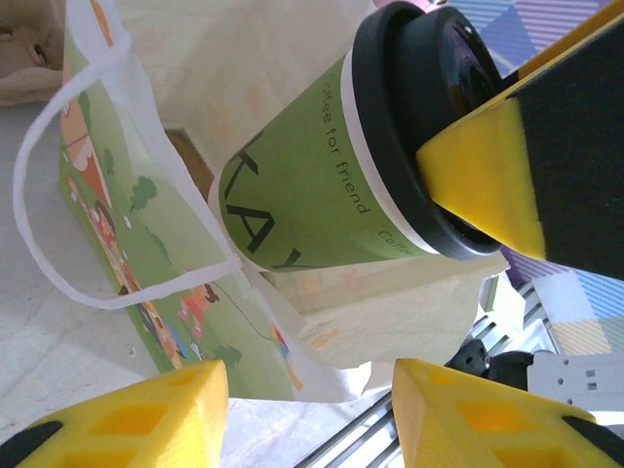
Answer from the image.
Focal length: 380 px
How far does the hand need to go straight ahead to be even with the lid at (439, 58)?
Still 40 mm.
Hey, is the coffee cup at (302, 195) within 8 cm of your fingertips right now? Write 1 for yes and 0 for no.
1
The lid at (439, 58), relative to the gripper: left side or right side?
From what I can see, right.
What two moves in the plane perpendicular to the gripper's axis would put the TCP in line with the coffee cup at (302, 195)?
It's 2 mm left and 28 mm up in the gripper's frame.
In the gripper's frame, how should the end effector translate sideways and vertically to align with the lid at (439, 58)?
The sideways and vertical offset from the gripper's axis to the lid at (439, 58) is 34 mm right and 70 mm up.
